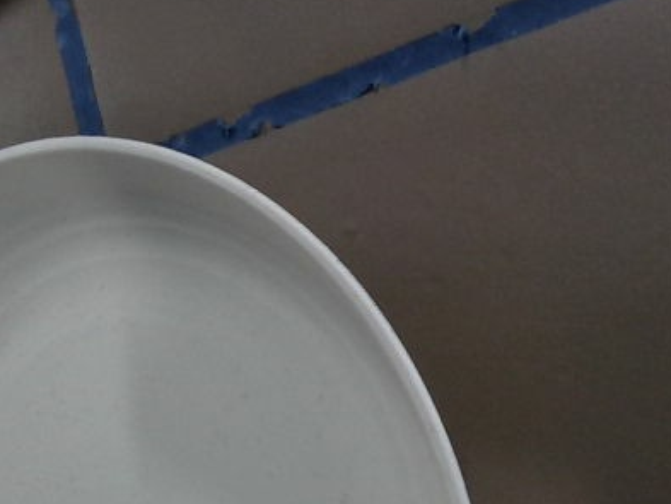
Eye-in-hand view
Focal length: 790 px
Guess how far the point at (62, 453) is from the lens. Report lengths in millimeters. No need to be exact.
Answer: The point at (62, 453) sits 231 mm from the camera.
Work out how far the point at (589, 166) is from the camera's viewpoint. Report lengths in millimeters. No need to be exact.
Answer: By my estimate, the point at (589, 166) is 199 mm from the camera.
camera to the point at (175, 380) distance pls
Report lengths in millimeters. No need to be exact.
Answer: The depth of the point at (175, 380) is 218 mm.
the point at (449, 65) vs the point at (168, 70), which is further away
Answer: For the point at (449, 65) versus the point at (168, 70), the deeper object is the point at (168, 70).
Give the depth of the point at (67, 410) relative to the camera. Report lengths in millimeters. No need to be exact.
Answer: The estimated depth of the point at (67, 410) from the camera is 230 mm.
